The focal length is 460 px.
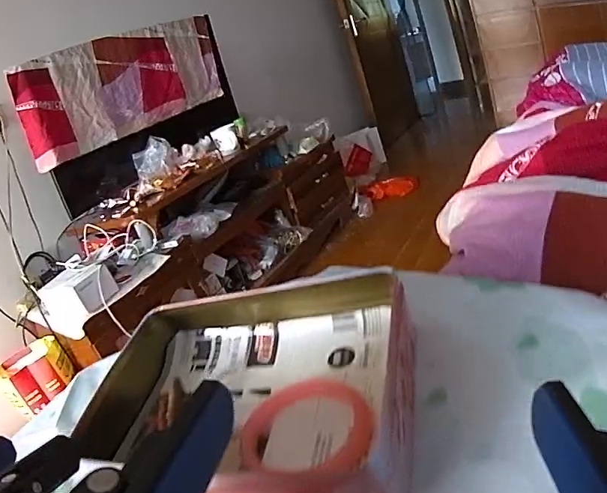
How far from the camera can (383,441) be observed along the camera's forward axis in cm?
17.6

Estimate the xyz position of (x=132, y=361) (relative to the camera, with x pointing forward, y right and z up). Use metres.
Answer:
(0.318, -0.129, -0.083)

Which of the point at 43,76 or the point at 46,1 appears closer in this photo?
the point at 43,76

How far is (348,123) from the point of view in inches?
117.00

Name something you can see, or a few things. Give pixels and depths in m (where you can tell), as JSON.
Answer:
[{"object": "bangle", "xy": [309, 436]}, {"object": "box", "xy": [392, 428], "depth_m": 0.187}]

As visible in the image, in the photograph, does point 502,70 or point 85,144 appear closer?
point 85,144

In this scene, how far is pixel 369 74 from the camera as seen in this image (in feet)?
10.198

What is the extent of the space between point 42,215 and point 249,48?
1.386 meters

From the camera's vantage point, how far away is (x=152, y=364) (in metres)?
0.340

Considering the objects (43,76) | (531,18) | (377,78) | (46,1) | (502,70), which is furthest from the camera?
(377,78)

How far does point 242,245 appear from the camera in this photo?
1.699 metres

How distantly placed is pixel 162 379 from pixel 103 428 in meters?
0.076

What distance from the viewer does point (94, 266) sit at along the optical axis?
1.133 meters

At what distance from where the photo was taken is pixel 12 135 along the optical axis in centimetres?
129.2

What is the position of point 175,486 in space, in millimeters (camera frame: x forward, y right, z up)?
(80, -27, -47)

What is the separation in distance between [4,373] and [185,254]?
2.320ft

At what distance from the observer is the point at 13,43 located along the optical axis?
1.275 m

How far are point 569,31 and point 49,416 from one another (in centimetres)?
300.5
